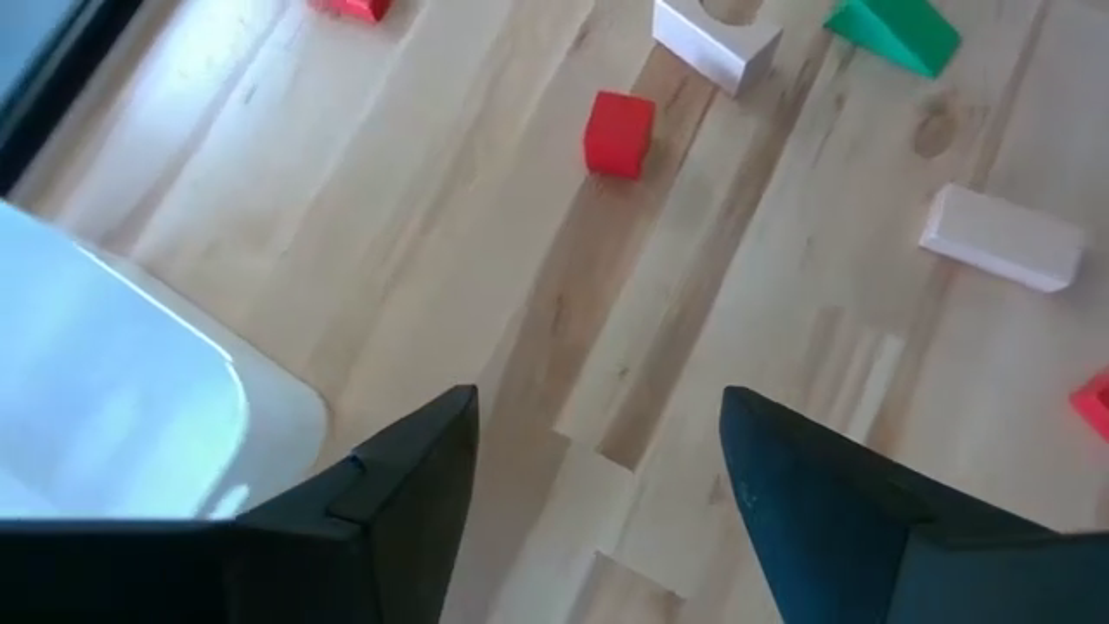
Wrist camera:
<question>If this photo were mirrored left to right, would the plain wooden block located at (1002, 236) end up on the right half?</question>
<answer>no</answer>
<question>Suppose this picture is shown in a mirrored, selfie-style preview. Does the plain wooden block located at (1002, 236) appear on the left or right side of the red block located at (621, 120)?</question>
<answer>left</answer>
<question>Which side of the red block located at (621, 120), left or right in the image, would need padding to protect it from a sideways knock against the green block located at (891, 40)?</question>
<answer>right</answer>
